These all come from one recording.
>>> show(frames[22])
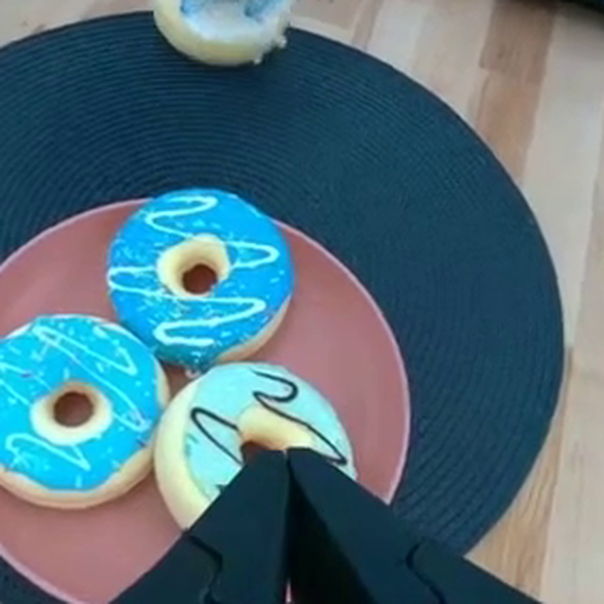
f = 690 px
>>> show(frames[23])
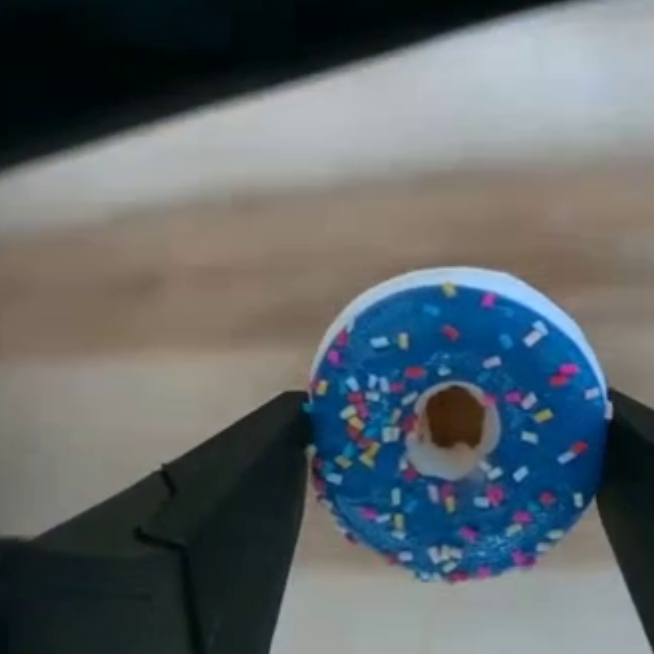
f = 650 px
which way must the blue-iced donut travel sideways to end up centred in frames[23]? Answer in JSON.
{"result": "left"}

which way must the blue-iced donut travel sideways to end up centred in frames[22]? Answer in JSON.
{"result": "right"}

